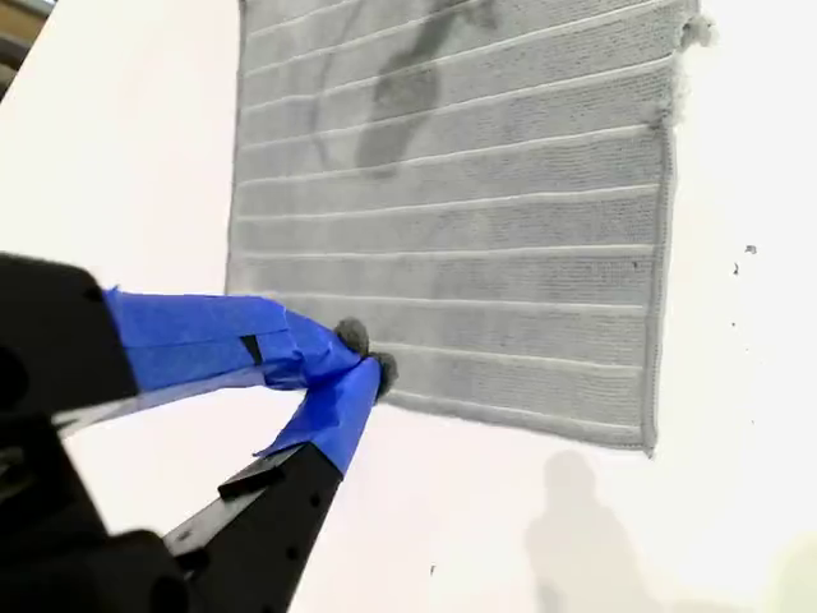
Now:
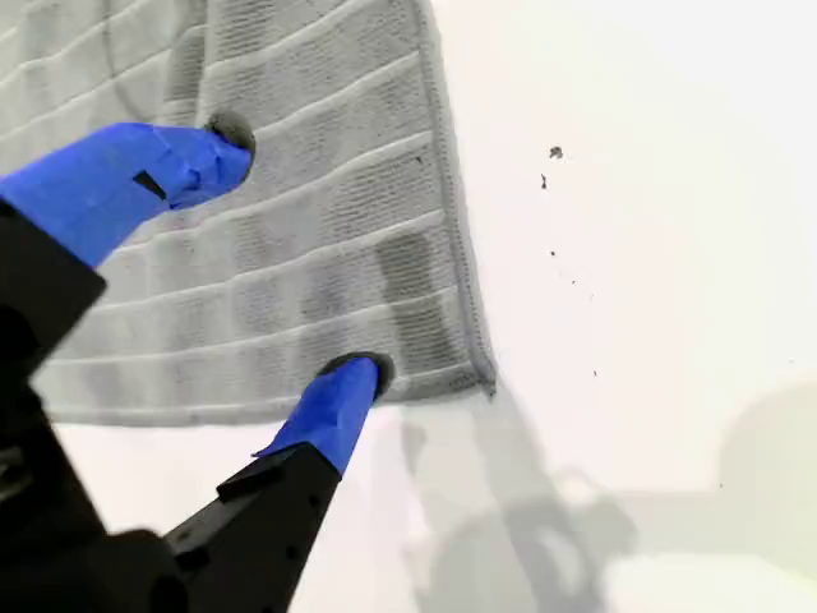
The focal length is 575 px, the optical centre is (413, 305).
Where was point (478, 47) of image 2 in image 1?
[697, 156]
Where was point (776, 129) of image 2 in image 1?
out of view
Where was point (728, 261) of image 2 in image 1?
out of view
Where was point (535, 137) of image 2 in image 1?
[735, 233]
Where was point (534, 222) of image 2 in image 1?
[722, 298]
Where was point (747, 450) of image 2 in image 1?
out of view
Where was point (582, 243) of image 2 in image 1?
[761, 321]
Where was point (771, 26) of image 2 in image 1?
out of view
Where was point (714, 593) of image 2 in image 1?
out of view
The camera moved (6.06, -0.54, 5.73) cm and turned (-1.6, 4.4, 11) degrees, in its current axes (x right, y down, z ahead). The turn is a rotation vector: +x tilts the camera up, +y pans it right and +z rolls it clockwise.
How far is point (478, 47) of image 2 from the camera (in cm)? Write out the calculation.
In image 1: (697, 156)
Lens distortion: small
With the camera's turn undone = (697, 156) rotated by (1.6, -4.4, -11) degrees = (613, 98)
Disparity in x = 613 - 478 = 135 px
Pixels from centre = 613 - 413 = 200 px
Depth = (focal length * move right - pixels from centre * move ahead) / disparity = (575 * 6.06 - 200 * 5.73) / 135 = (3484.5 - 1146) / 135 = 2338.5 / 135 = 17.3 cm
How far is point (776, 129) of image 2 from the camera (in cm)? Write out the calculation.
In image 1: out of view, so can't triangulate
Estimated depth ≈ 13.6 cm
